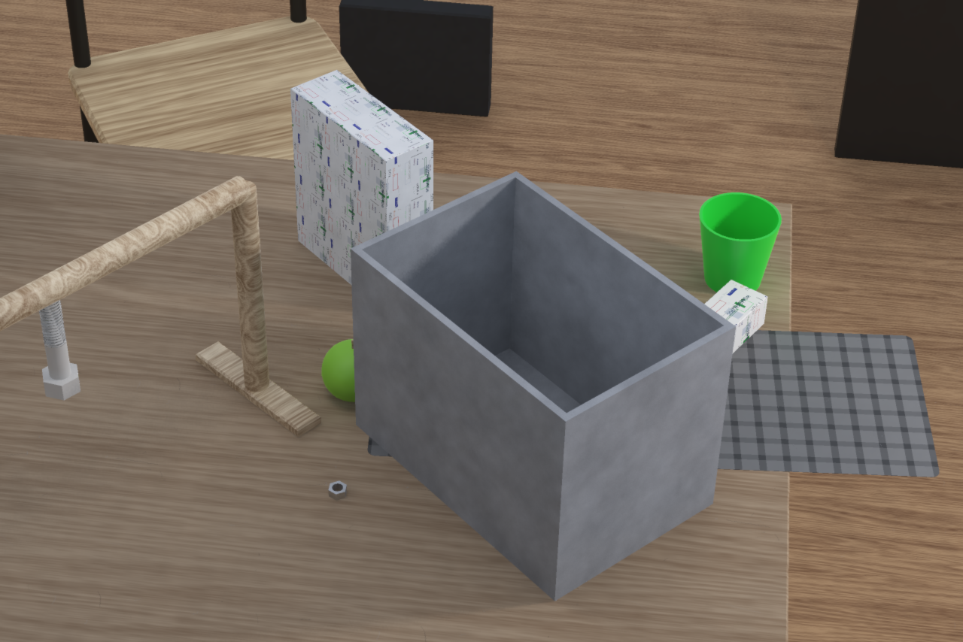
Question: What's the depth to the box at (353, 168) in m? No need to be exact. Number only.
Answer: 2.0

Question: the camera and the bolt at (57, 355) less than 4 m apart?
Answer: Yes.

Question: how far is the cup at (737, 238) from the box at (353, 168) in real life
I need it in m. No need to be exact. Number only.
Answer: 0.4

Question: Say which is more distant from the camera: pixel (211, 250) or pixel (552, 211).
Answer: pixel (211, 250)

